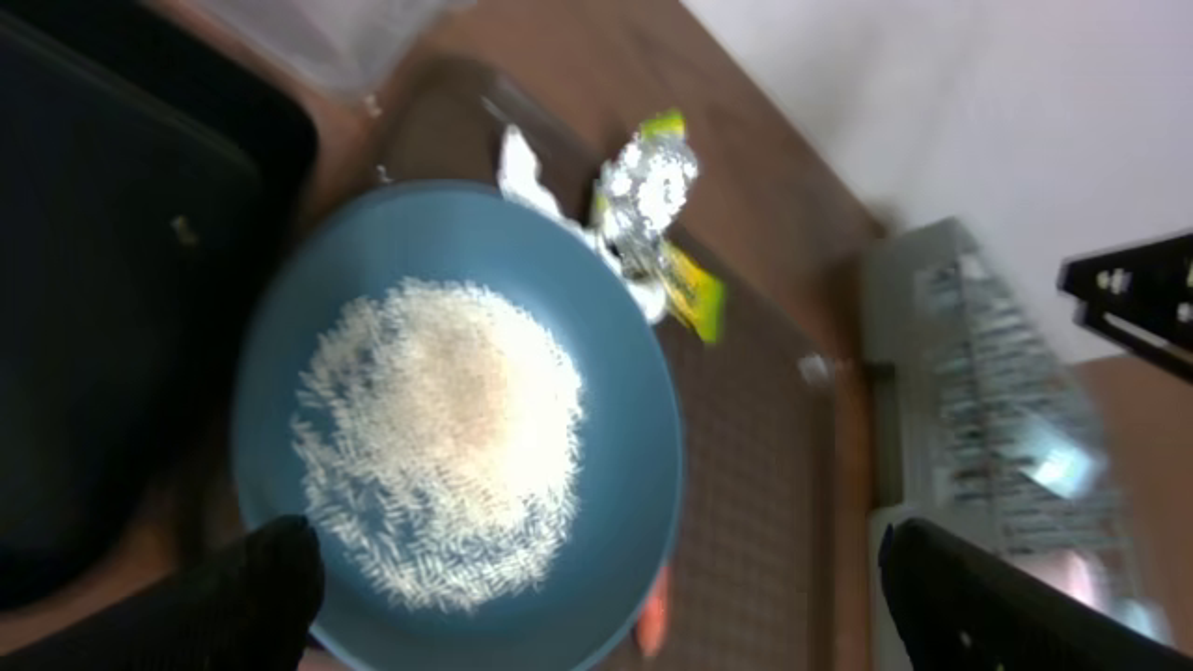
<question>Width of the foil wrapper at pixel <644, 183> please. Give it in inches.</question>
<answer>About 2.2 inches across.</answer>
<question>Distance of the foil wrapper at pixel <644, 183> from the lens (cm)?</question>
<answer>It's roughly 36.7 centimetres from the lens.</answer>
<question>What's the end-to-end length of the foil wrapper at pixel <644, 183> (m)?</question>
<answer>0.096 metres end to end.</answer>
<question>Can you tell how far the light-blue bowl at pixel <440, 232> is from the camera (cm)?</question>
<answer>Somewhere near 27.2 centimetres.</answer>
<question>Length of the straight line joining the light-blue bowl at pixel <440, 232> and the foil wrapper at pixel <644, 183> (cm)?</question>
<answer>14.3 centimetres or so.</answer>
